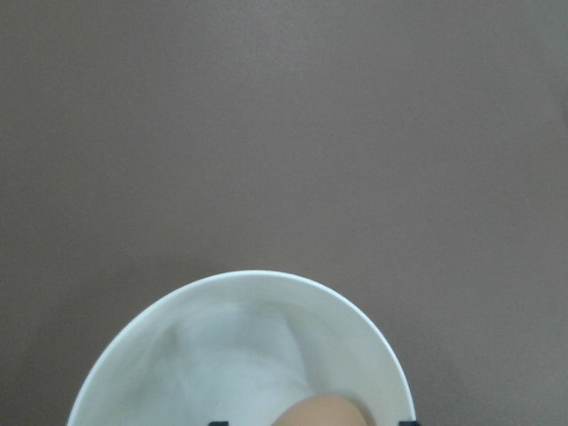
The point at (x=480, y=341) appears at a camera distance of 21.2 centimeters.
Seen from the camera, the point at (x=499, y=406) lies at a depth of 20.8 centimeters.
The Euclidean distance from the point at (x=528, y=335) to the point at (x=431, y=132) measures 12.0 centimeters.
In this image, the depth of the point at (x=341, y=195) is roughly 20.7 centimeters.
Along the camera's viewing axis, the point at (x=431, y=132) is 22.6 centimeters out.
The point at (x=528, y=335) has a depth from the camera of 21.9 centimeters.
The image puts the point at (x=351, y=157) at a depth of 21.2 centimeters.
